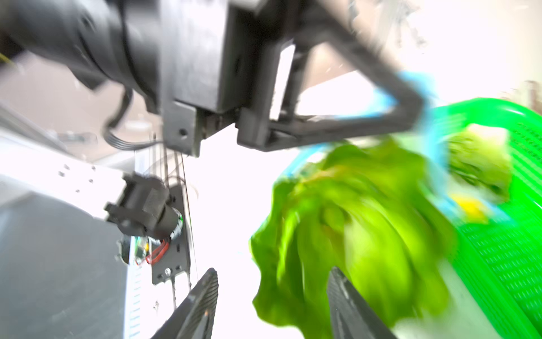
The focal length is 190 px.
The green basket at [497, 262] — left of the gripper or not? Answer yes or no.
no
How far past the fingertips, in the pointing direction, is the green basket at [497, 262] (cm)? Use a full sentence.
In the gripper's forward direction, the gap from the tips to the green basket at [497, 262] measures 15.2 cm.
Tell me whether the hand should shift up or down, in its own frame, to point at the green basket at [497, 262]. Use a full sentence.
To aim directly at the green basket at [497, 262], the end effector must shift, in its own frame, down.
